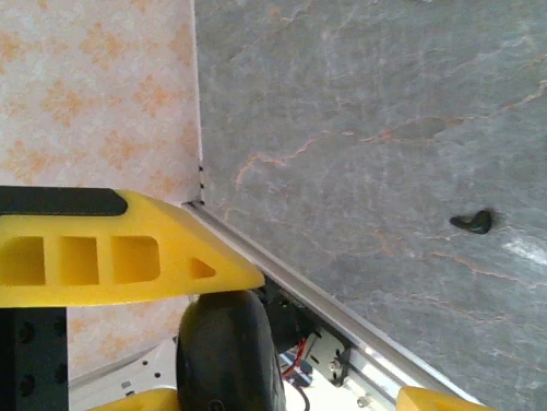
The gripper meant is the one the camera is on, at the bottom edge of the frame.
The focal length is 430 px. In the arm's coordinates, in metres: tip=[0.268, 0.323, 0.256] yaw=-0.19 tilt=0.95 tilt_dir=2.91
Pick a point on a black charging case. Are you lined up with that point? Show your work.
Black charging case: pixel (228, 391)
Going straight down, the gripper lands at: (288, 406)
Error right in the picture: about -0.004 m
Error up in the picture: about 0.007 m
Picture right, in the arm's axes = (cos(yaw), sin(yaw)) = (cos(-0.19), sin(-0.19)) = (0.982, -0.189)
Picture up, in the arm's axes = (-sin(yaw), cos(yaw)) = (0.189, 0.982)
Move = error right * picture right + error up * picture up = -0.004 * (0.982, -0.189) + 0.007 * (0.189, 0.982) = (-0.003, 0.008) m
Goal = tip + move = (0.268, 0.323) + (-0.003, 0.008) = (0.265, 0.331) m
Length of the move = sqrt((-0.003)^2 + 0.008^2) = 0.009 m
Lined up (within 0.02 m)? 0.009 < 0.02, so yes
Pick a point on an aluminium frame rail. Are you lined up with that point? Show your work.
Aluminium frame rail: pixel (369, 348)
Going straight down, the gripper lands at: (288, 406)
Error right in the picture: about -0.185 m (as if seen from straight overhead; perspective puts the point's pixel right of the landing spot)
Error up in the picture: about -0.206 m (as if seen from straight overhead; perspective puts the point's pixel above the landing spot)
Picture right, in the arm's axes = (cos(yaw), sin(yaw)) = (cos(-0.19), sin(-0.19)) = (0.982, -0.189)
Picture up, in the arm's axes = (-sin(yaw), cos(yaw)) = (0.189, 0.982)
Move = error right * picture right + error up * picture up = -0.185 * (0.982, -0.189) + (-0.206) * (0.189, 0.982) = (-0.221, -0.167) m
Goal = tip + move = (0.268, 0.323) + (-0.221, -0.167) = (0.047, 0.156) m
Length of the move = sqrt((-0.221)^2 + (-0.167)^2) = 0.277 m
Lined up (within 0.02 m)? 0.277 >= 0.02, so no
